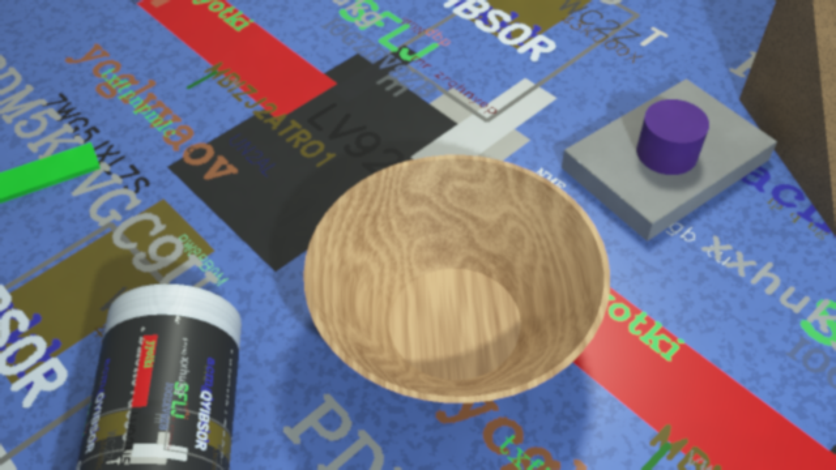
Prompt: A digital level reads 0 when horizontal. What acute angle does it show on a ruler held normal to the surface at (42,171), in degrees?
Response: 90°

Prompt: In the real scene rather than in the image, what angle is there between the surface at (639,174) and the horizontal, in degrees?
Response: 0°

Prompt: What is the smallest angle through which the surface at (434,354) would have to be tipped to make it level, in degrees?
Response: 0°

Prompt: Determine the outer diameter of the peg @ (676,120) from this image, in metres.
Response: 0.03 m

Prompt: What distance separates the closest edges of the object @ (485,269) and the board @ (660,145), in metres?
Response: 0.06 m

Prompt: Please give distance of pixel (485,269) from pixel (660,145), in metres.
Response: 0.11 m

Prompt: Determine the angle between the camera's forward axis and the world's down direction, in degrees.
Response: 39°

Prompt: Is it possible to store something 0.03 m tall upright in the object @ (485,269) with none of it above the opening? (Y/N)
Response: Y

